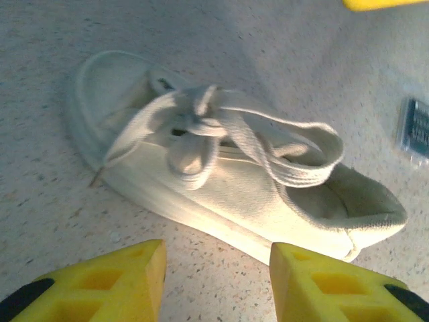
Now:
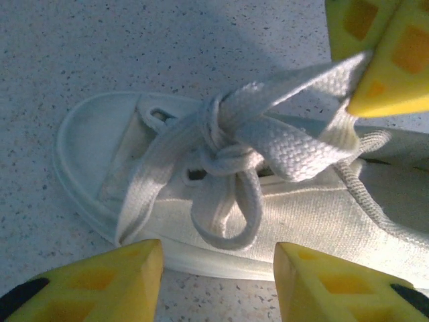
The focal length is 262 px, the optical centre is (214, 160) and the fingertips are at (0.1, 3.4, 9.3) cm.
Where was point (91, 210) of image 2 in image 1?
[90, 133]
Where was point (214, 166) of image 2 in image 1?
[193, 127]
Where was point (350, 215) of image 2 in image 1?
[266, 183]
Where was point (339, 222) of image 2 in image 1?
[258, 187]
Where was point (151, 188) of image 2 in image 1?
[142, 131]
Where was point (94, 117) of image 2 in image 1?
[113, 66]
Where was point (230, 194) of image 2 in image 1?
[197, 150]
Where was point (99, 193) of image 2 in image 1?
[101, 122]
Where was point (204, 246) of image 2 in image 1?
[165, 183]
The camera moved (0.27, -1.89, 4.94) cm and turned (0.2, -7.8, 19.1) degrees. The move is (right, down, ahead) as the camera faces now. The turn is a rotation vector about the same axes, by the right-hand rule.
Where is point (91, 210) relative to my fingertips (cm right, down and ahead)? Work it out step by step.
Same point in image 1: (90, 133)
Lens distortion: small
Corrected for the turn = (90, 133) rotated by (-0.2, 7.8, -19.1) degrees = (129, 169)
Disparity in y = 169 - 210 = -41 px
Pixels from centre = 169 - 160 = 9 px
Depth = (focal length · move down - pixels from centre · move ahead) / disparity = (262 · (-1.89) - 9 · 4.94) / (-41) = (-495.18 - 44.46) / (-41) = -539.64 / (-41) = 13.2 cm
Right of the camera = (x - centre x) · depth / focal length = (91 - 214) · 13.2 / 262 = -6.2 cm
Down from the camera = (y - centre y) · depth / focal length = (210 - 160) · 13.2 / 262 = 2.5 cm
From the fingertips = (right, down, depth) - fingertips = (-6.2, 2.5, 13.2) - (0.1, 3.4, 9.3) = (-6.3, -0.9, 3.9) cm
If I closed now, would that point be between the fingertips? no
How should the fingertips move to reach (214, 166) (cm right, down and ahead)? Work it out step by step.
Same point in image 1: (193, 127)
Lens distortion: small
Corrected for the turn = (193, 127) rotated by (-0.2, 7.8, -19.1) degrees = (219, 131)
Disparity in y = 131 - 166 = -35 px
Pixels from centre = 131 - 160 = -29 px
Depth = (focal length · move down - pixels from centre · move ahead) / disparity = (262 · (-1.89) - (-29) · 4.94) / (-35) = (-495.18 - (-143.26)) / (-35) = -351.92 / (-35) = 10.1 cm
Right of the camera = (x - centre x) · depth / focal length = (214 - 214) · 10.1 / 262 = 0.0 cm
Down from the camera = (y - centre y) · depth / focal length = (166 - 160) · 10.1 / 262 = 0.2 cm
From the fingertips = (right, down, depth) - fingertips = (0.0, 0.2, 10.1) - (0.1, 3.4, 9.3) = (-0.1, -3.2, 0.8) cm
If I closed now, would that point be between the fingertips? no
